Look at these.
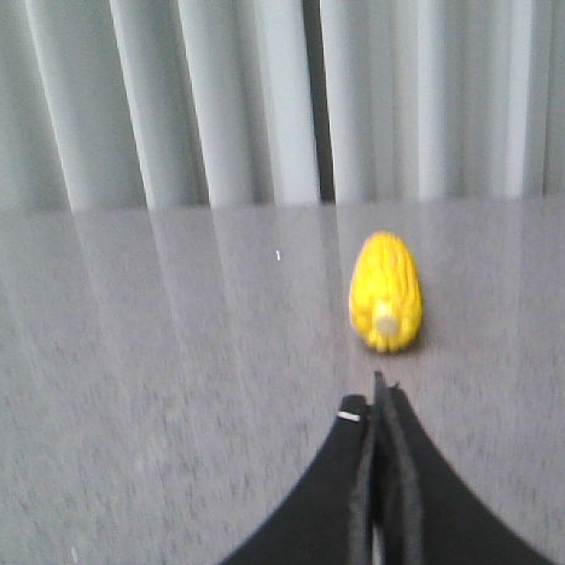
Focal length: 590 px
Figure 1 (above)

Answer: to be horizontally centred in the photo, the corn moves left.
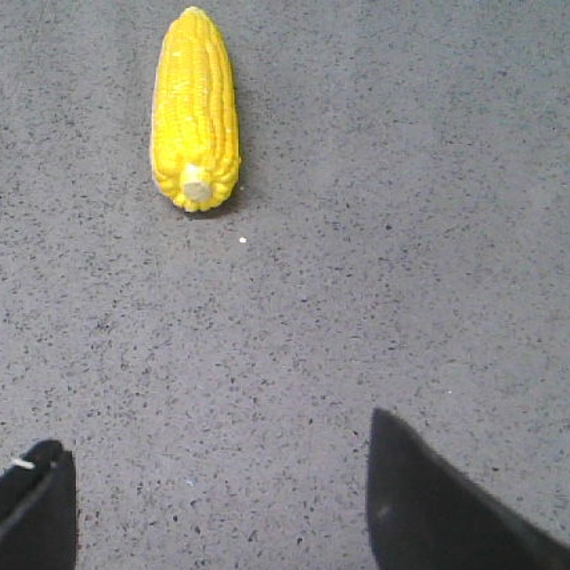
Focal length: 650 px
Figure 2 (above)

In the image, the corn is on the left.
